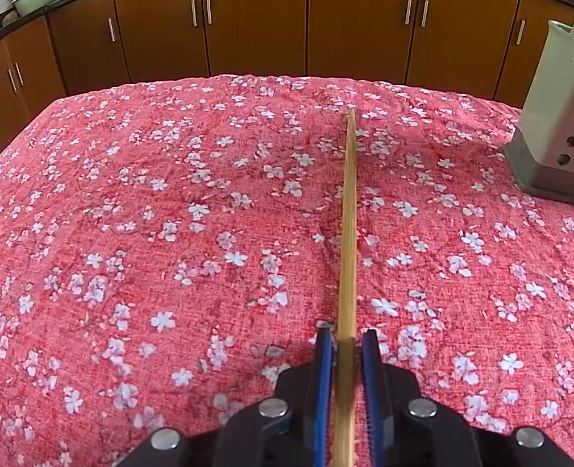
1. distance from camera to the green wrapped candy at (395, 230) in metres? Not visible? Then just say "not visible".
not visible
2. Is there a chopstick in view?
yes
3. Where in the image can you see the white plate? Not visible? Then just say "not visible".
not visible
